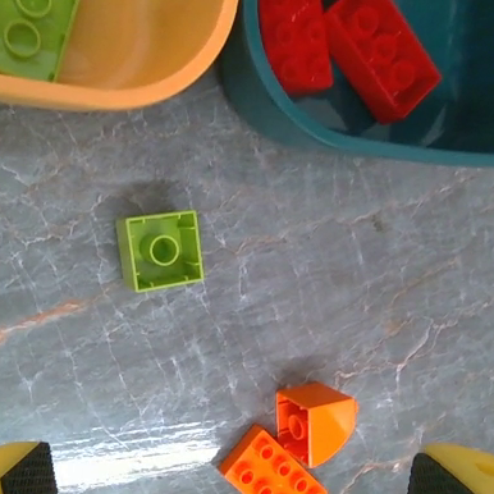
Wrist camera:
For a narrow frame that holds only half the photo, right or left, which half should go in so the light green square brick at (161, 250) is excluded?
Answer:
Right.
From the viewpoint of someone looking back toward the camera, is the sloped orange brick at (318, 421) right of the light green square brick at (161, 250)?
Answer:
No.
